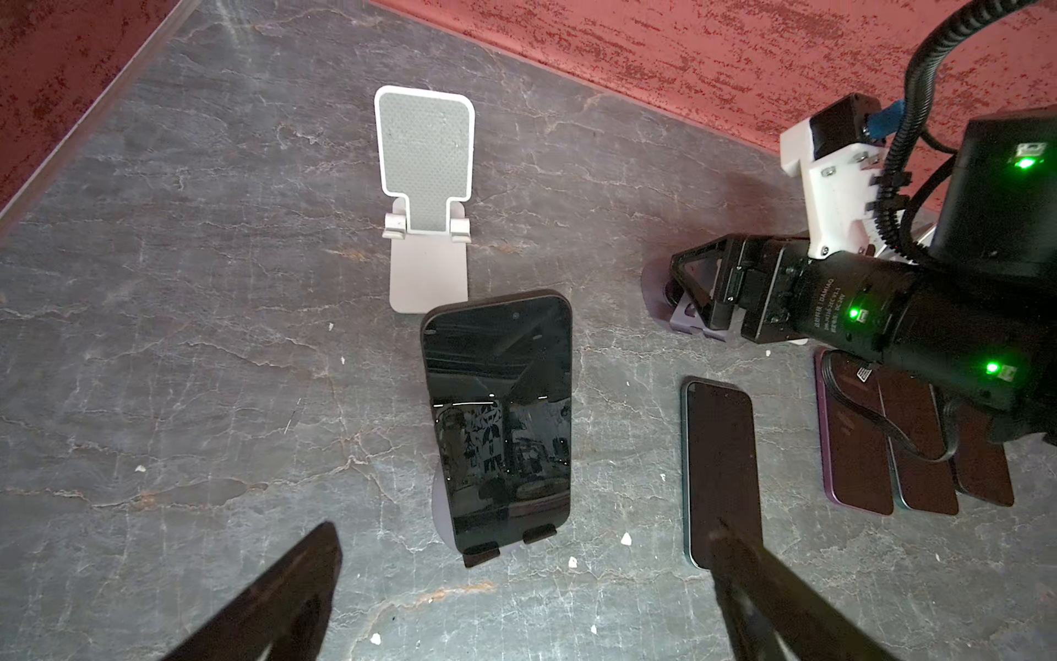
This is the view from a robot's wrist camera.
Jaw opening for the phone at (x=496, y=417)? [centimetres]
around 7.2 cm
